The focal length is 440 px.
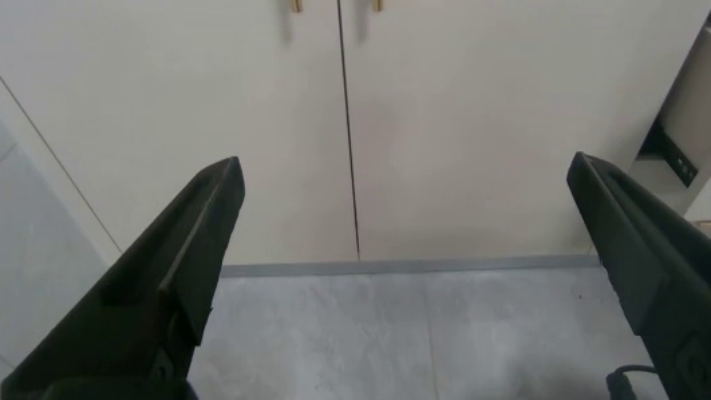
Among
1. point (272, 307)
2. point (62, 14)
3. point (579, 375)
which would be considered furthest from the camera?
point (272, 307)

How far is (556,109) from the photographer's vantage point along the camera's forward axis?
21.09 inches

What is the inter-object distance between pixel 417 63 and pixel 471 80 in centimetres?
7.1

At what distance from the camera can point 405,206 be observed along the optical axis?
0.667 meters

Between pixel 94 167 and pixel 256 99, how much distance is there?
0.269m

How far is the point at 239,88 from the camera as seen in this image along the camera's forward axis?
52.1 cm

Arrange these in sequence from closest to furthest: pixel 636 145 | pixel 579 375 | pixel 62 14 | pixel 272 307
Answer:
pixel 62 14 < pixel 636 145 < pixel 579 375 < pixel 272 307

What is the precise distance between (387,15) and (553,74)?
0.692ft

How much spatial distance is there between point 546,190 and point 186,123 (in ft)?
1.679

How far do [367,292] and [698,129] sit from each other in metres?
0.586

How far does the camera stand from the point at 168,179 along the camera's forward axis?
0.631 metres

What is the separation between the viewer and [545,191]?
0.642 meters

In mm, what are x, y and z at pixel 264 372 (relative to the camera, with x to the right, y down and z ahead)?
(-154, 294, 757)

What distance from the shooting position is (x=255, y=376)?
0.755 m

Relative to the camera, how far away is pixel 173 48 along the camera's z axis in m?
0.488

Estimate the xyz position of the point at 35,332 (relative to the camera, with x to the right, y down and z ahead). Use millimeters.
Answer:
(-450, 187, 638)

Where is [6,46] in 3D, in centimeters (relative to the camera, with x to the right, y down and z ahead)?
(-38.5, -17.0, 49.4)

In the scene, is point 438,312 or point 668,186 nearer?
point 668,186

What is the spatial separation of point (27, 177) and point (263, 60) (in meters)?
0.384

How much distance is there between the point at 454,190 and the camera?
640 mm

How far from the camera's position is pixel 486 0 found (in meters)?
0.442

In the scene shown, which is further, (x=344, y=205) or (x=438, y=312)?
(x=438, y=312)
